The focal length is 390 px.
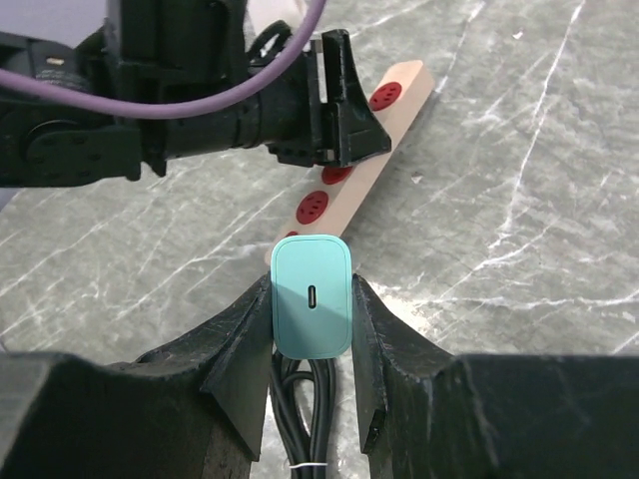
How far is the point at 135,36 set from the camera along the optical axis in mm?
197

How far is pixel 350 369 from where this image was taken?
13.11 inches

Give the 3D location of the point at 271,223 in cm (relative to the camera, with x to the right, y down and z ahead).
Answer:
(-5.9, -1.5, 41.5)

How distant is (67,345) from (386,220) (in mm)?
379

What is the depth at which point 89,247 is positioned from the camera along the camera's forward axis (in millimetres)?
482

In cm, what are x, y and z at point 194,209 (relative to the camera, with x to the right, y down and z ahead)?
(-15.3, -3.3, 45.4)

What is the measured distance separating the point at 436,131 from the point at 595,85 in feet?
0.49

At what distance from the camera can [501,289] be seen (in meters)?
0.32

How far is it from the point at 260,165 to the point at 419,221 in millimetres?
195

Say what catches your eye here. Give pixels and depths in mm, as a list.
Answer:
- strip [396, 119]: 373 mm
- teal plug [311, 296]: 134 mm

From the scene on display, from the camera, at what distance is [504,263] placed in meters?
0.33

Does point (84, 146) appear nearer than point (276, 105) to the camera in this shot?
Yes

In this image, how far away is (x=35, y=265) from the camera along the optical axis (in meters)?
0.50

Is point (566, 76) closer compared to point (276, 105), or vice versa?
point (276, 105)

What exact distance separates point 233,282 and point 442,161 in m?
0.24

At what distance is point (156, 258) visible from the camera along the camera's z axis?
0.44 metres

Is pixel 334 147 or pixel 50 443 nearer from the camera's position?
pixel 50 443

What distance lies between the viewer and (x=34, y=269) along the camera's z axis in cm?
49.7
